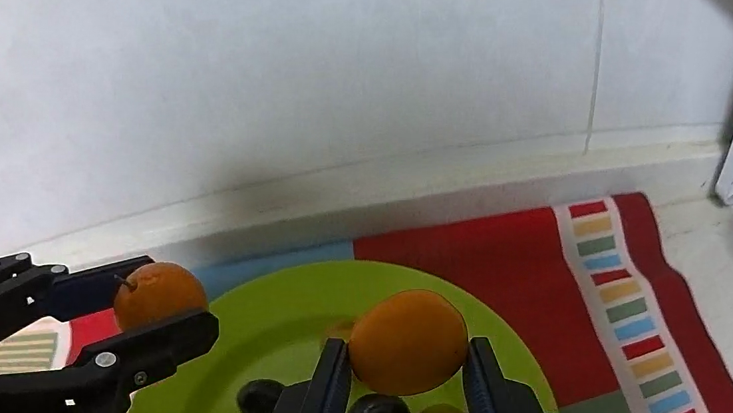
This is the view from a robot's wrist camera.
The width across the smooth orange near column 409, row 344 works out to 3.4cm.
In the depth comparison of the smooth orange near column 409, row 344 and the green plate near column 276, row 320, the closer one is the smooth orange.
